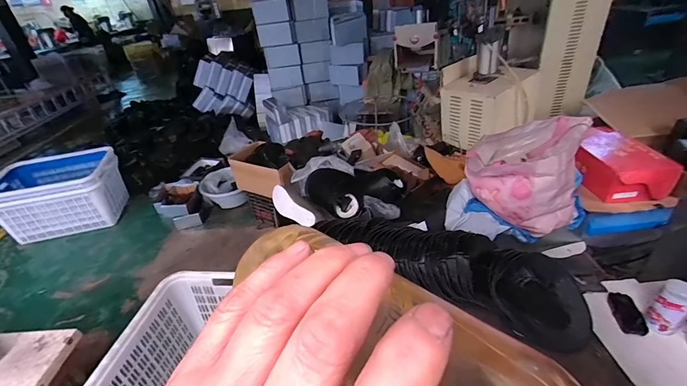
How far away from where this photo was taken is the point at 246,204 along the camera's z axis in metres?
2.703

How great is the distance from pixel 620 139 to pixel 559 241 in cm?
48.2

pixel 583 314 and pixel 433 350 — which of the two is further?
pixel 583 314

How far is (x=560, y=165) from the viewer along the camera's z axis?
35.25 inches

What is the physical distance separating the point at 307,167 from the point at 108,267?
189.4cm

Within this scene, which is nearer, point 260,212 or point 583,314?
point 583,314

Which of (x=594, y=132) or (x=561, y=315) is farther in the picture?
(x=594, y=132)

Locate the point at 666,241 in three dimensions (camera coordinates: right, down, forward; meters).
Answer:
(0.856, 0.128, 0.905)

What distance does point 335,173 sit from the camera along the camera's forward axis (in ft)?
4.176

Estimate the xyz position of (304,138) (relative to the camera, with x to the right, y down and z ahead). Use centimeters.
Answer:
(-18.1, -25.2, 158.5)

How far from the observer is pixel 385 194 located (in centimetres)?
121.1

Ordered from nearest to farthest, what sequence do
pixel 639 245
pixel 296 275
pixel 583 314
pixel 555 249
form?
pixel 296 275, pixel 583 314, pixel 555 249, pixel 639 245

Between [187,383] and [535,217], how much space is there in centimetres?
107.4

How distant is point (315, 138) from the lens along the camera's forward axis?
1610mm

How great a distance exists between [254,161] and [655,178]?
2032 mm

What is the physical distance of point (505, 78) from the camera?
132.6 cm

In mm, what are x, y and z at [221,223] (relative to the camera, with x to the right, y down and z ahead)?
(-999, 253, 2796)

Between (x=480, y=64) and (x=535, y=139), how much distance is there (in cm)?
52.3

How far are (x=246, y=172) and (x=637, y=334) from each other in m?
2.087

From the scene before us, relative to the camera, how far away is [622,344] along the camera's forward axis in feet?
2.600

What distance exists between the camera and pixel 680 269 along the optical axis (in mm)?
940

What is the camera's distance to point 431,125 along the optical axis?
7.115 feet

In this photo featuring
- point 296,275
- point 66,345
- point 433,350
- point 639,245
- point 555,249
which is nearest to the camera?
point 433,350
